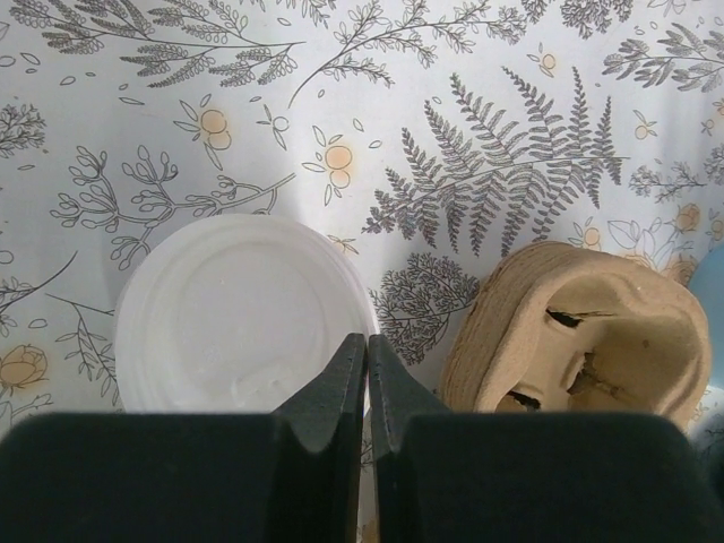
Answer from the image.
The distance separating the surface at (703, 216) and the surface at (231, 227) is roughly 29.0 cm.
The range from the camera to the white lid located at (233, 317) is 17.6 cm.
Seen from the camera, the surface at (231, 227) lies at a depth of 17.7 cm.
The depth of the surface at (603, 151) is 27.1 cm.
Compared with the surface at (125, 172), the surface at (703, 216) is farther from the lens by 8.9 cm.
